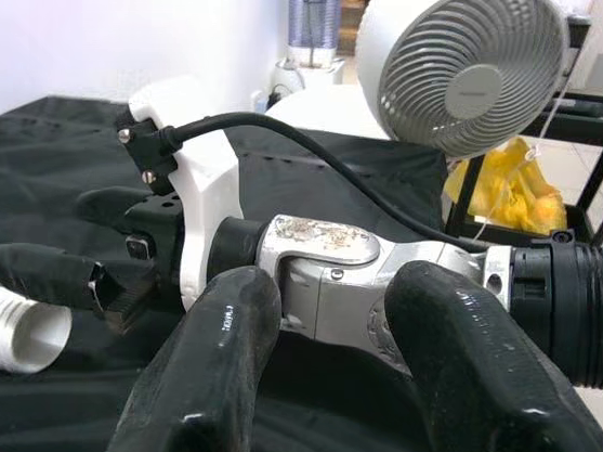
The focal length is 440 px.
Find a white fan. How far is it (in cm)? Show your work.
Position in the image: (463, 65)
Edge pixels: (359, 79), (561, 79)
Span in pixels = 561 − 359 = 202 px
Real span ≈ 24.0 cm
Depth = focal length × real span / span in pixels = 440 × 24.0 / 202 = 52.3 cm
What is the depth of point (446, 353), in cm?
7.2
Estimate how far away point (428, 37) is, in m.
0.50
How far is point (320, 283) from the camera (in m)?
0.19
